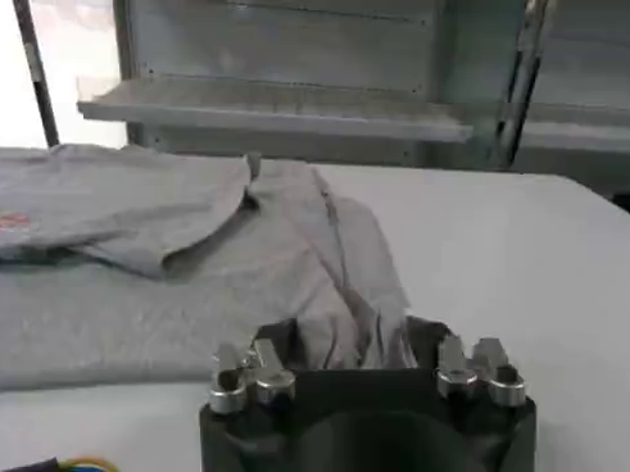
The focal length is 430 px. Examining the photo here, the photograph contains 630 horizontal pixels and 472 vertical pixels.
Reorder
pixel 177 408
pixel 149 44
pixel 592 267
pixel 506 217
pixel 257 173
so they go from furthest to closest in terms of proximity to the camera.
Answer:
pixel 149 44 > pixel 257 173 > pixel 506 217 > pixel 592 267 > pixel 177 408

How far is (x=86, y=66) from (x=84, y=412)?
1590 mm

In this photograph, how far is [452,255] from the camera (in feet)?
1.022

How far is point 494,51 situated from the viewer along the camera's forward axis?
120.6 cm

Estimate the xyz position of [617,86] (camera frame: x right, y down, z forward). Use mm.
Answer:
(1003, -496, 1338)

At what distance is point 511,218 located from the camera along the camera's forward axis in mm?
377

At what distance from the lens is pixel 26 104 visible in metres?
1.550

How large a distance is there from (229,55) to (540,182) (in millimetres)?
1060

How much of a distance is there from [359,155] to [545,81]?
2.121ft

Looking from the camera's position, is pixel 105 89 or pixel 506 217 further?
pixel 105 89

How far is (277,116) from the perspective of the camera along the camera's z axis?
96.9cm

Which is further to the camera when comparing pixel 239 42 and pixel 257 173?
pixel 239 42

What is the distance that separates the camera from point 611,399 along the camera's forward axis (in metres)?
0.198

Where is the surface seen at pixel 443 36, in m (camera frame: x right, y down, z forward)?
(0.380, -0.589, 1.238)

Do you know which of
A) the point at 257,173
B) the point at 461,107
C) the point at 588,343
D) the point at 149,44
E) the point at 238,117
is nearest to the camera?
the point at 588,343

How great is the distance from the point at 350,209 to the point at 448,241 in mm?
85

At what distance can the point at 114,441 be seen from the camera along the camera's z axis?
0.546 feet

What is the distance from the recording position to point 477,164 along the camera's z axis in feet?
3.326

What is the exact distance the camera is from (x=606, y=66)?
4.288ft

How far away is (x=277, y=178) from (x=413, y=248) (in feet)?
0.523

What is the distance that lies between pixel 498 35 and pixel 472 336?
1227 millimetres

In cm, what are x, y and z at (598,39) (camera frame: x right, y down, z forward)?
(88.7, -61.6, 126.9)
